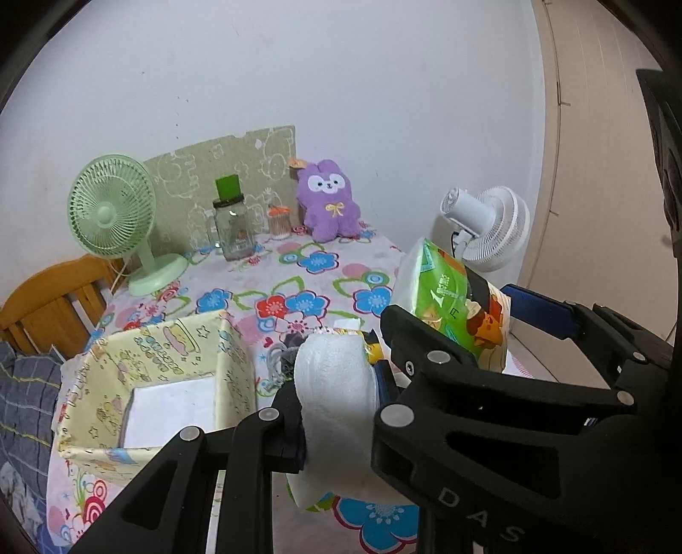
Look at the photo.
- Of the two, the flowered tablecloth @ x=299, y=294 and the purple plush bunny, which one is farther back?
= purple plush bunny
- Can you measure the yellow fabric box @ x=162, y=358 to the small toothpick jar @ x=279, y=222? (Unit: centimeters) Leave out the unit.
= 44.1
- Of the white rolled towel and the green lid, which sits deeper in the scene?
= green lid
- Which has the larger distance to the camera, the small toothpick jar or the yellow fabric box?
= small toothpick jar
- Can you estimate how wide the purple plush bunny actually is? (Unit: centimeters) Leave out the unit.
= 12.1
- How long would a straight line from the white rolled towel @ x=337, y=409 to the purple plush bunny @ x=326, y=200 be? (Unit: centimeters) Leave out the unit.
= 55.6
